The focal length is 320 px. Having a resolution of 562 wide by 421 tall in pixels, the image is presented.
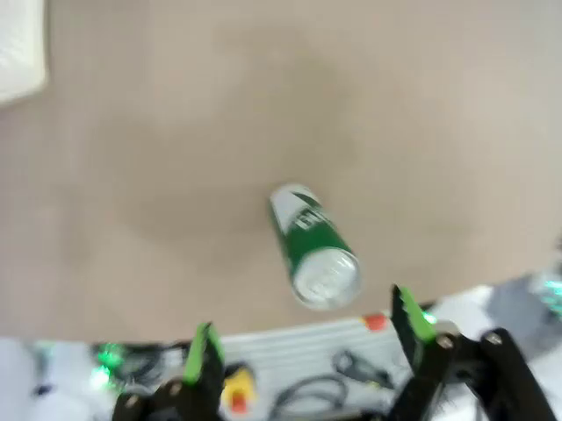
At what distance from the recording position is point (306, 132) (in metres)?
0.304

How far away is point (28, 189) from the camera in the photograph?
0.277 metres

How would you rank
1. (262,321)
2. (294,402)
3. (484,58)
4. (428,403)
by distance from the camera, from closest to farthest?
(428,403) < (484,58) < (262,321) < (294,402)

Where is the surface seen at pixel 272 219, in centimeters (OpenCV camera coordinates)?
(-1.0, 0.4, 33.4)

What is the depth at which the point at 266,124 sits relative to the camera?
295 mm

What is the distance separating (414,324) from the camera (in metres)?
0.104

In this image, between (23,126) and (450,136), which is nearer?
(23,126)

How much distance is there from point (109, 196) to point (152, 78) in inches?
5.13

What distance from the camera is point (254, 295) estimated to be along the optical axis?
1.250 feet

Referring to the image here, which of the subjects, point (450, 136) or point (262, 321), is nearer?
point (450, 136)

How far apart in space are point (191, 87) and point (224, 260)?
0.190 meters

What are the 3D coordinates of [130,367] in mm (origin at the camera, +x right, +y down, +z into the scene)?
(-302, 300, 534)

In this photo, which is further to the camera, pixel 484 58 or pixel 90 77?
pixel 484 58

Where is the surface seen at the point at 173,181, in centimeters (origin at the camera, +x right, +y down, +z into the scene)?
(-10.9, -3.4, 30.5)

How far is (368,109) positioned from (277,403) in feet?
2.370

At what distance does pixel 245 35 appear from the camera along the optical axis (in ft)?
0.835

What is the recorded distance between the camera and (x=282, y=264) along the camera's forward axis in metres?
0.367

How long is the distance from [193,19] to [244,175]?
160 millimetres

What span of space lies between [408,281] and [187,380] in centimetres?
38.4

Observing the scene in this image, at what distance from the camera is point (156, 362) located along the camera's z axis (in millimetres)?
563

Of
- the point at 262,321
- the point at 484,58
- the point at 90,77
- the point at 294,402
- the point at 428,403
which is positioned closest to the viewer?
the point at 428,403

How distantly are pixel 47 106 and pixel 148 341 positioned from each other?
325 millimetres

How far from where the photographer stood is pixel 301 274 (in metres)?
0.212
